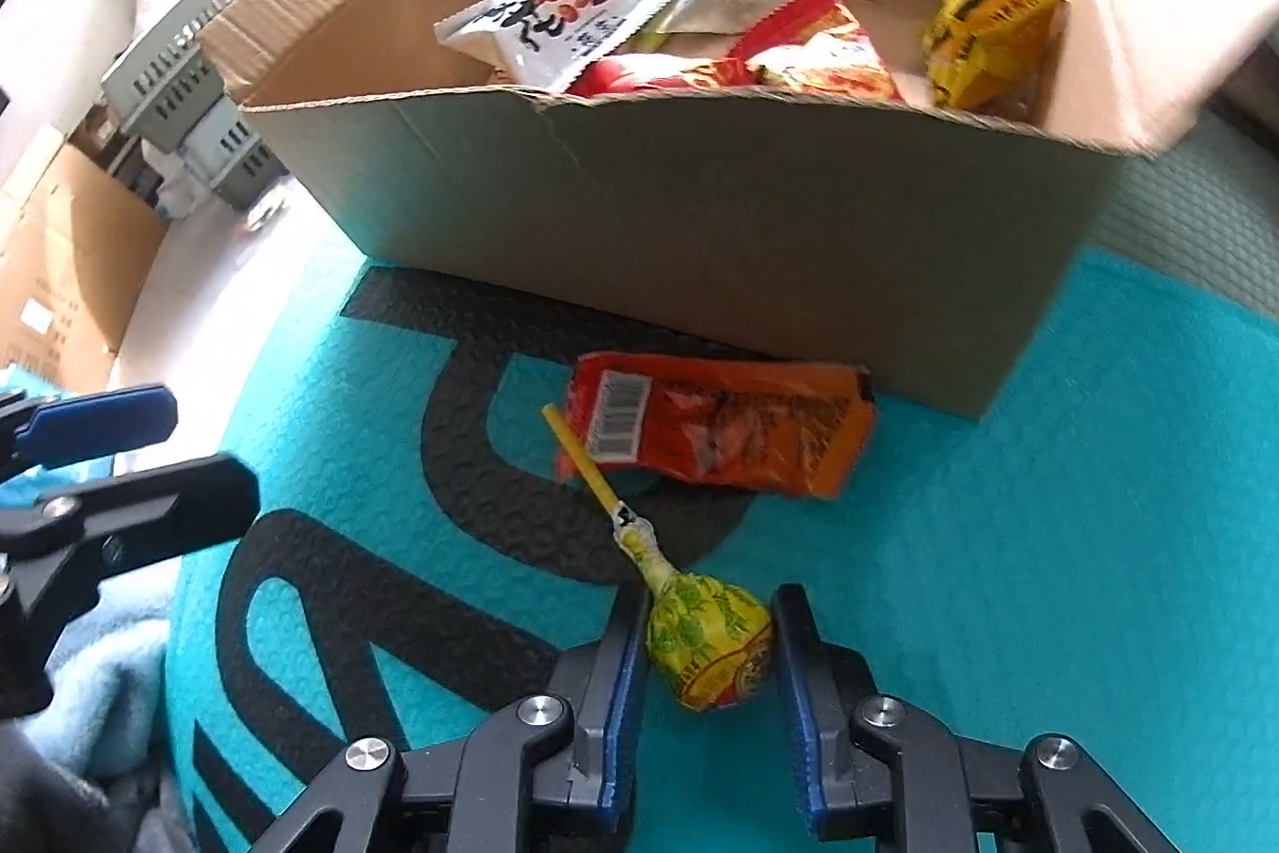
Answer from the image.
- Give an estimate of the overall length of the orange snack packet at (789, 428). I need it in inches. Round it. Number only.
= 3
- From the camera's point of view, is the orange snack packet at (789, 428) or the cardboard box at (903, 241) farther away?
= orange snack packet
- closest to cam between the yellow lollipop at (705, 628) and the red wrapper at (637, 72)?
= yellow lollipop
